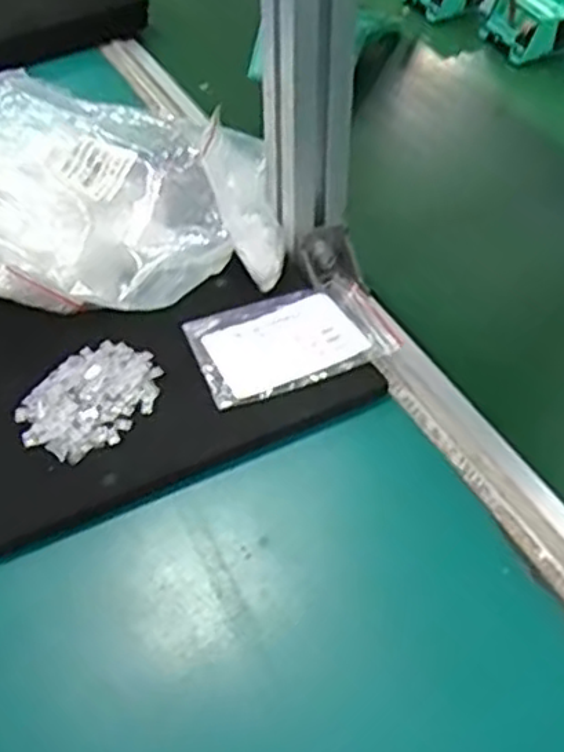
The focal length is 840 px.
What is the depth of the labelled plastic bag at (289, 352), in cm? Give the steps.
Opposite edges: (200, 369), (382, 314)
Actual size ≈ 12.0 cm
Size in the image = sqrt((382 - 200)^2 + (369 - 314)^2) = 190 px
Distance from the camera = focal length * actual size / size in the image = 840 * 12.0 / 190 = 53.1 cm
